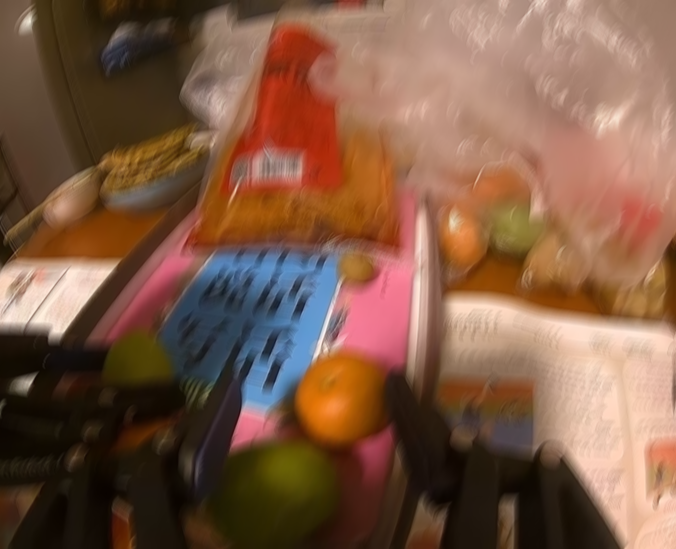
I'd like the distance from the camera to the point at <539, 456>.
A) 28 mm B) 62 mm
B) 62 mm
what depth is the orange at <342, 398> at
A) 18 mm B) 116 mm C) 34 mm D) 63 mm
B) 116 mm
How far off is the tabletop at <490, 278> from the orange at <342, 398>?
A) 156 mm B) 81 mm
A) 156 mm
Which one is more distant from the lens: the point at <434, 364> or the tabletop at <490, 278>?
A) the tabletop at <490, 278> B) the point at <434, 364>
A) the tabletop at <490, 278>
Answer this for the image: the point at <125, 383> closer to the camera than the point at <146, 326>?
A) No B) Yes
B) Yes
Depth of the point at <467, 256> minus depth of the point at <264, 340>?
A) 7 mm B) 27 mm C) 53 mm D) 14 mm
B) 27 mm
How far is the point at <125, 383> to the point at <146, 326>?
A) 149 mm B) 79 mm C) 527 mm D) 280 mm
B) 79 mm
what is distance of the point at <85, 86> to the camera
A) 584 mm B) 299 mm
A) 584 mm
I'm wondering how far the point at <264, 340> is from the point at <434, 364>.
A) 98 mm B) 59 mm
A) 98 mm
